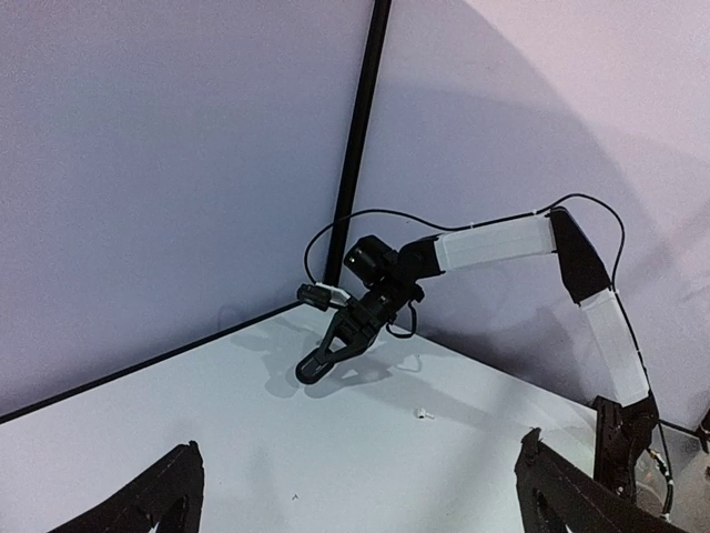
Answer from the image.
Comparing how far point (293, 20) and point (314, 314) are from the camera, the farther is point (314, 314).
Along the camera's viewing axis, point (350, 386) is 25.1 inches out.
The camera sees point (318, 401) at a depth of 23.2 inches.
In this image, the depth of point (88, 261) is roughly 18.3 inches.
